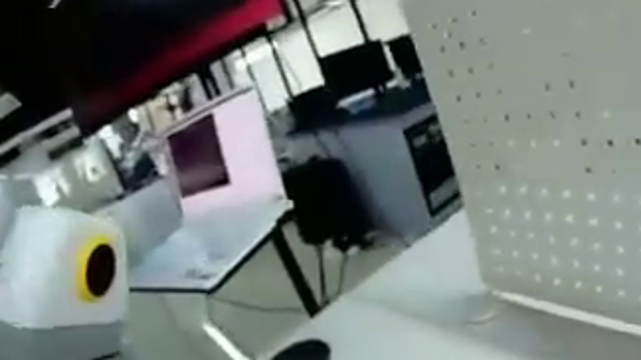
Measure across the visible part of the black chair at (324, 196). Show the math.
Real span ≈ 68.6 cm
Opposite edges: (311, 157), (343, 252)
Apparent span = √((343 - 311)² + (252 - 157)²) = 100 px
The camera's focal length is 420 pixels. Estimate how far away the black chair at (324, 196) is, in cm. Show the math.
Distance from the camera = focal length · real span / apparent span = 420 · 68.6 / 100 = 288.1 cm
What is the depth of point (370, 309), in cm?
58.9
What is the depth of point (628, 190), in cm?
30.1
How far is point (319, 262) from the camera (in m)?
2.779
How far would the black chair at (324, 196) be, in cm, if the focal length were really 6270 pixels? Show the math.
Distance from the camera = focal length · real span / apparent span = 6270 · 68.6 / 100 = 4301.2 cm
